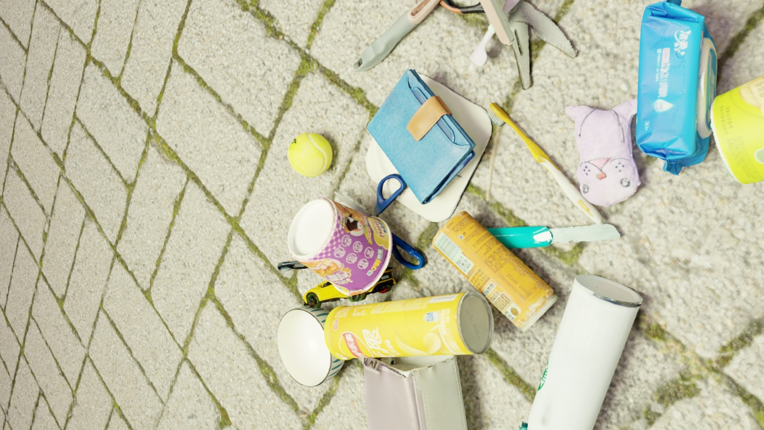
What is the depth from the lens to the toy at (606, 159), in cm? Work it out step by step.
Edges: (602, 109), (602, 206)
True span across the view: about 9.8 cm
Apparent span = 206 - 109 = 97 px
Focal length: about 550 px
Depth = focal length * true span / apparent span = 550 * 9.8 / 97 = 55.6 cm
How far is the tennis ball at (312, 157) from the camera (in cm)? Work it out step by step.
Edges: (287, 154), (333, 154)
True span across the view: about 6.7 cm
Apparent span = 333 - 287 = 46 px
Depth = focal length * true span / apparent span = 550 * 6.7 / 46 = 80.1 cm
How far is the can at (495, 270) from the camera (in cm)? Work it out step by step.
Edges: (444, 223), (542, 315)
True span across the view: about 15.3 cm
Apparent span = sqrt((542 - 444)^2 + (315 - 223)^2) = 134 px
Depth = focal length * true span / apparent span = 550 * 15.3 / 134 = 62.8 cm
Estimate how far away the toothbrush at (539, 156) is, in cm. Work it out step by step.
Edges: (490, 103), (602, 224)
True span across the view: about 18.2 cm
Apparent span = sqrt((602 - 490)^2 + (224 - 103)^2) = 165 px
Depth = focal length * true span / apparent span = 550 * 18.2 / 165 = 60.7 cm
